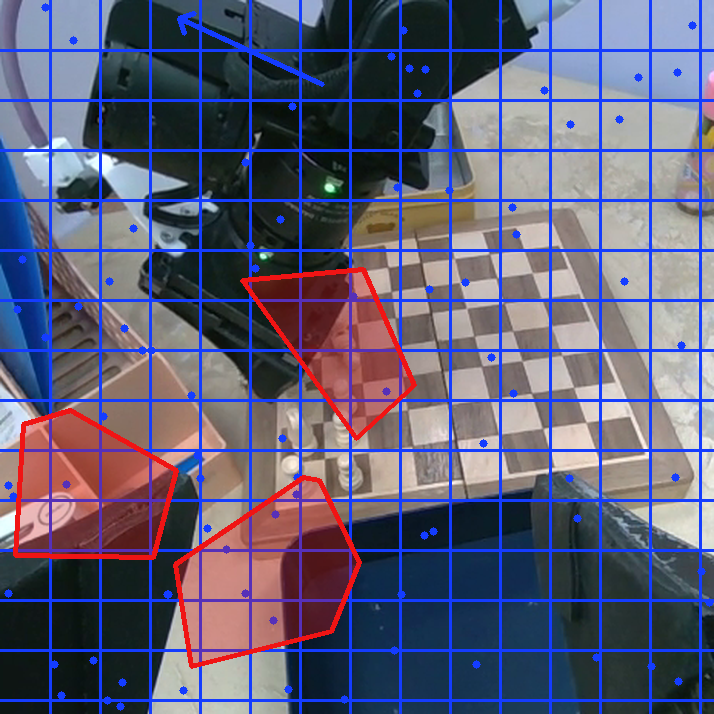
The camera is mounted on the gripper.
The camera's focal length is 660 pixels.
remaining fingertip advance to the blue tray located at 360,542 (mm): 111
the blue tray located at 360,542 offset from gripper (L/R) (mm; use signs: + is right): -20
